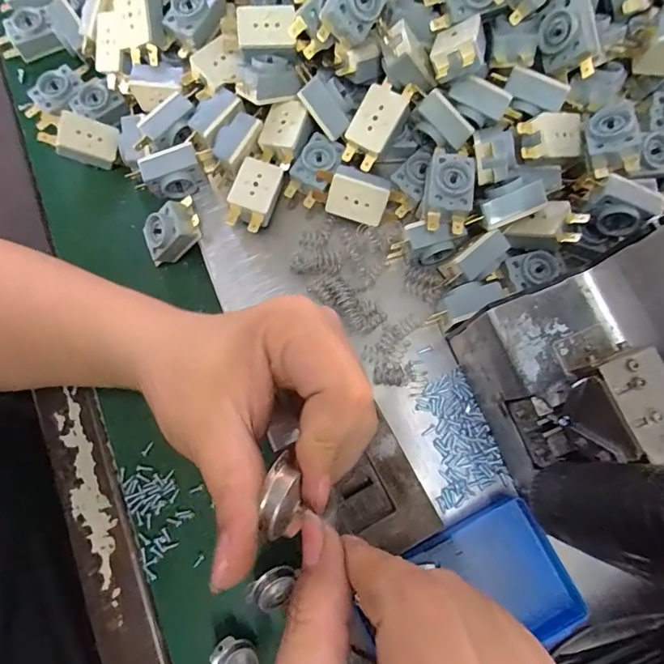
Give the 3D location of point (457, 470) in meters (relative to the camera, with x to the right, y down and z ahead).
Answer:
(0.076, 0.084, 0.274)

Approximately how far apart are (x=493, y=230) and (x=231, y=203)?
0.537 ft

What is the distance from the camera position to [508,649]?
0.12 m

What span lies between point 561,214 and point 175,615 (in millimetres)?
343

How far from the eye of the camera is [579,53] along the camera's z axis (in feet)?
0.88

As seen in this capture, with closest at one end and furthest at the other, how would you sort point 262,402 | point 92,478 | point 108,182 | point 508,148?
point 262,402 → point 508,148 → point 92,478 → point 108,182

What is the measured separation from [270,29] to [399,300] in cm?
19.2

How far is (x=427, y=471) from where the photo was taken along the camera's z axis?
27.5 centimetres

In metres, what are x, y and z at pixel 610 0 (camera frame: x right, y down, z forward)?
(0.179, -0.213, 0.289)

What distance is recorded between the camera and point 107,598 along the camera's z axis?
277mm

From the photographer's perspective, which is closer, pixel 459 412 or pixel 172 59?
pixel 459 412

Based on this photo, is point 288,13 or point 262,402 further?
point 288,13

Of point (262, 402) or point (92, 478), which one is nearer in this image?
point (262, 402)

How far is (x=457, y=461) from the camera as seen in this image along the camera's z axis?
275 millimetres

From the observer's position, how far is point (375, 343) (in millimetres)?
286

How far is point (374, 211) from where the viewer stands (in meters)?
0.29

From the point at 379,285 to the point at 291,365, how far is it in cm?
15.2

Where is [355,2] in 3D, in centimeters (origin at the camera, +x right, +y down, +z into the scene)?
(1.4, -19.1, 26.2)

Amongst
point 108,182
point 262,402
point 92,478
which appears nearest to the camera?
point 262,402

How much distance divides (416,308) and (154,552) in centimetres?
22.7

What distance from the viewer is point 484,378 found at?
0.25 metres

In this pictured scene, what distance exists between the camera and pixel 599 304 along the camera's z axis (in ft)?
0.71

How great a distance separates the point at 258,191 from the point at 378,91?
9.8cm
